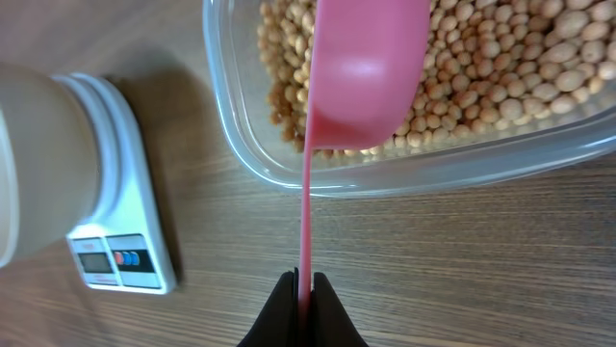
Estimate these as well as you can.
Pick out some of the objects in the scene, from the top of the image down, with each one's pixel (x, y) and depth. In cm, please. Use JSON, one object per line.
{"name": "beige bean", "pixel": [569, 24], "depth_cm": 10.3}
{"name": "beige bean", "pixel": [598, 31], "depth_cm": 10.0}
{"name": "beige bean", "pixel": [594, 51], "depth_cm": 10.1}
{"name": "beige bean", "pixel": [562, 52], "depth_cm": 10.5}
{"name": "beige bean", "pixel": [606, 70], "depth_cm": 10.0}
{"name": "beige bean", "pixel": [550, 71], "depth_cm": 10.8}
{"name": "beige bean", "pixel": [569, 80], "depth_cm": 10.4}
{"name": "beige bean", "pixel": [531, 81], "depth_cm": 11.1}
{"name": "clear plastic container", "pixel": [242, 85], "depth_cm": 14.5}
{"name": "beige bean", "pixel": [517, 88], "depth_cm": 11.2}
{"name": "beige bean", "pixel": [546, 92], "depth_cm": 10.8}
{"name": "beige bean", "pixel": [563, 104], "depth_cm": 10.6}
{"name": "beige bean", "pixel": [531, 105], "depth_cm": 11.0}
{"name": "beige bean", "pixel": [512, 108], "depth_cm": 11.2}
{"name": "beige bean", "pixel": [472, 112], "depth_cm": 12.2}
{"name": "beige plastic bowl", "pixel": [50, 171], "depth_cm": 21.7}
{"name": "white digital kitchen scale", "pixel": [121, 246], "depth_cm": 29.9}

